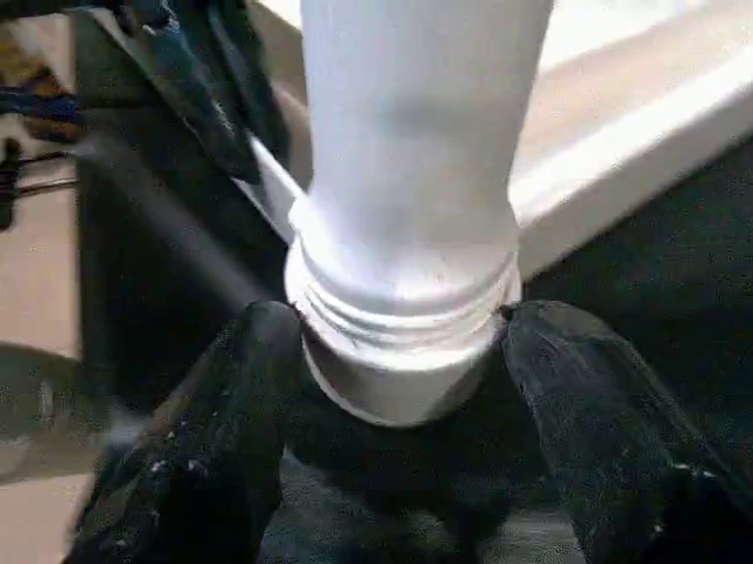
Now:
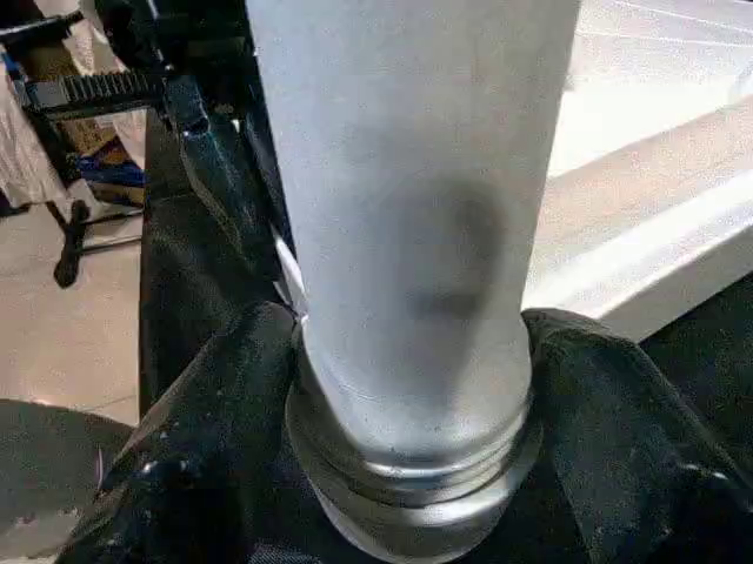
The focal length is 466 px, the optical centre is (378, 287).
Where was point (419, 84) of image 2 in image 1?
out of view
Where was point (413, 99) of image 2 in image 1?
out of view
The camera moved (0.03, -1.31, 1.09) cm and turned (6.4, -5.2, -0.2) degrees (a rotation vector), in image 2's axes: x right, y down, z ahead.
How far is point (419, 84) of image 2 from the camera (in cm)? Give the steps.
Match in image 1: out of view, so can't triangulate
Estimated depth ~ 4.9 cm
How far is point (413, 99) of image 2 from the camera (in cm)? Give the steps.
Match in image 1: out of view, so can't triangulate
Estimated depth ~ 5.0 cm
